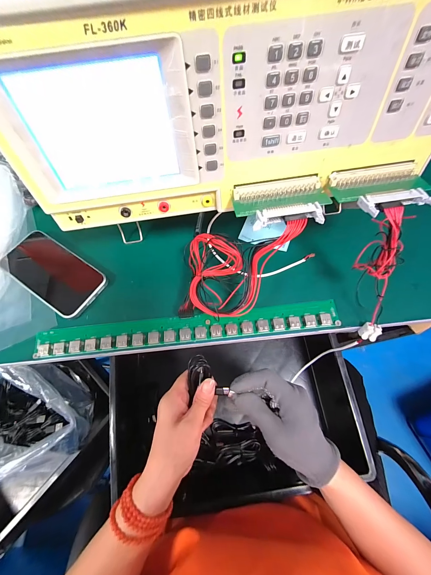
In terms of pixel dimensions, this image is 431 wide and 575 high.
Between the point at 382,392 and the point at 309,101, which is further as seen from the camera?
the point at 382,392

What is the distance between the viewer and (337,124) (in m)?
0.222

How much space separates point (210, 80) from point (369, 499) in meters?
0.438

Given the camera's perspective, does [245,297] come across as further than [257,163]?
Yes

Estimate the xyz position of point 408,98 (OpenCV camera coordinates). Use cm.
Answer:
(17.1, -16.8, 21.3)

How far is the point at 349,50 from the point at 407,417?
4.112 feet

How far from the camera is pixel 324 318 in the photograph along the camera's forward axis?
30.5 centimetres

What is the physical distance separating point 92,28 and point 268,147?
15.4cm

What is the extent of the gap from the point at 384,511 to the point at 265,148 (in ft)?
1.335

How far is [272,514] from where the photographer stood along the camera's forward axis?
29.3cm

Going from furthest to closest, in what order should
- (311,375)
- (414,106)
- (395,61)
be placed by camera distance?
(311,375) > (414,106) > (395,61)

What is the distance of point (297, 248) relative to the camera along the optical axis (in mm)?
358

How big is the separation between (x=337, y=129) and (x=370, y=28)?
6.4 centimetres

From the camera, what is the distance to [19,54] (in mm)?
165

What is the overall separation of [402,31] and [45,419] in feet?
2.329

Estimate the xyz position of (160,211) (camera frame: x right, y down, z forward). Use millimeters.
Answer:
(-63, -87, 275)

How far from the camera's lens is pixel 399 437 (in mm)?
980

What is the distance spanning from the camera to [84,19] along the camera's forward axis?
155 mm

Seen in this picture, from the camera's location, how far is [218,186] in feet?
0.834

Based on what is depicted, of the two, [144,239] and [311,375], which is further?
[311,375]

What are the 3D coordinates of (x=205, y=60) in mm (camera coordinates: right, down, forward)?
(-8, -168, 177)

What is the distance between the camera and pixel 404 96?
0.689 ft

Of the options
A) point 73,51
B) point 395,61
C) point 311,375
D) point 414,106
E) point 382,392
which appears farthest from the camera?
point 382,392
